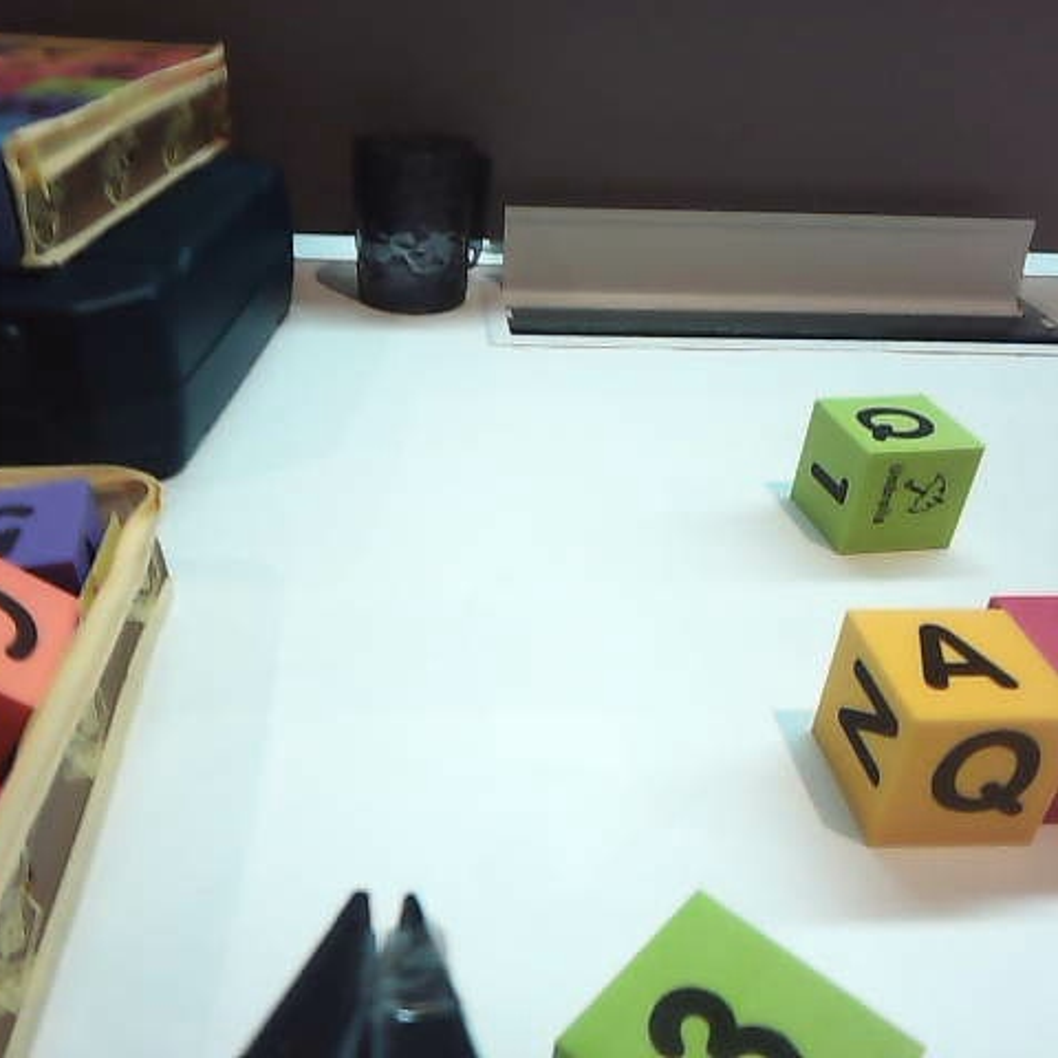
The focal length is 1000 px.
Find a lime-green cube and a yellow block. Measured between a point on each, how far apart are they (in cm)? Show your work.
Lime-green cube: at (889, 463), depth ≈ 40.5 cm
Yellow block: at (948, 728), depth ≈ 27.0 cm
Gap across the image ≈ 8.9 cm
Depth gap = 40.5 - 27.0 = 13.5 cm
Straight-line distance = sqrt(gap across the image^2 + depth gap^2) = sqrt(8.9^2 + 13.5^2) = 16.2 cm
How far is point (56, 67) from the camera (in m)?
0.536
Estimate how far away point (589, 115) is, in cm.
66.8
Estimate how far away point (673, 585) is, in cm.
40.4
